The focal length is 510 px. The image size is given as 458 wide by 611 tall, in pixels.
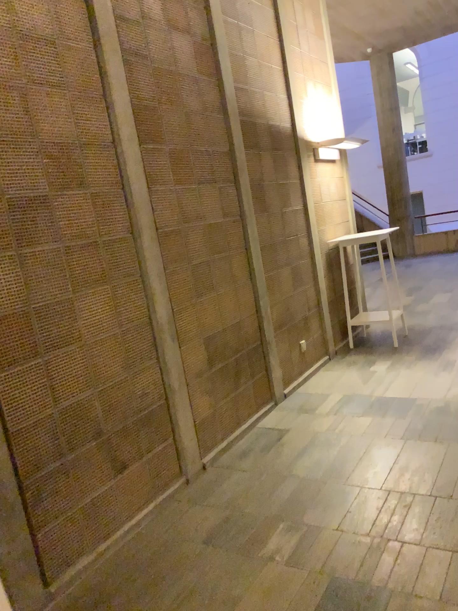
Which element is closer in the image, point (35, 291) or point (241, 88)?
point (35, 291)

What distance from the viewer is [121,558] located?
2516 millimetres

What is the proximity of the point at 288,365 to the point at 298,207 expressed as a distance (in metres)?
1.52

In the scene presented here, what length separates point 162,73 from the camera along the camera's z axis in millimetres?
3246

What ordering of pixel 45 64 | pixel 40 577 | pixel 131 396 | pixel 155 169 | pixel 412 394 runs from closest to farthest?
pixel 40 577
pixel 45 64
pixel 131 396
pixel 155 169
pixel 412 394

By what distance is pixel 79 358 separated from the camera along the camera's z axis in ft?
8.36

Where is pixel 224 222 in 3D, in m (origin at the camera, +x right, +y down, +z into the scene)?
(-0.03, -0.57, 3.76)

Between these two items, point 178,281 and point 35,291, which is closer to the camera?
point 35,291

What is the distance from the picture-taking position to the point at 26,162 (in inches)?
92.7

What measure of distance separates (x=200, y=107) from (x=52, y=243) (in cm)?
171

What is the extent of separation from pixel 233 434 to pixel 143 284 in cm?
136

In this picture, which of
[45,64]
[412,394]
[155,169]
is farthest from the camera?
[412,394]

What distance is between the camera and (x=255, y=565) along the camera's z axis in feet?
7.48

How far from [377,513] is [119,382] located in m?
1.48

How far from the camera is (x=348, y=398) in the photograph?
13.2 ft

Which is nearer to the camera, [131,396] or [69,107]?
[69,107]

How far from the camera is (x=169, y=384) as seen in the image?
3.11m

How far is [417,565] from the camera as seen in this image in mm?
2100

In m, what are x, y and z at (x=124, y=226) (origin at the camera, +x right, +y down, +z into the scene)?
(-0.59, -0.41, 2.88)

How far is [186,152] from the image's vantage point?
3.43 m

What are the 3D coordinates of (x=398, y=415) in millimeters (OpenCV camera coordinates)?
(1186, 810, 3535)

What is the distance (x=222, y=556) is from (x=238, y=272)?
2.05 m

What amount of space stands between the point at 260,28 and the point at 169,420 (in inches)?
136
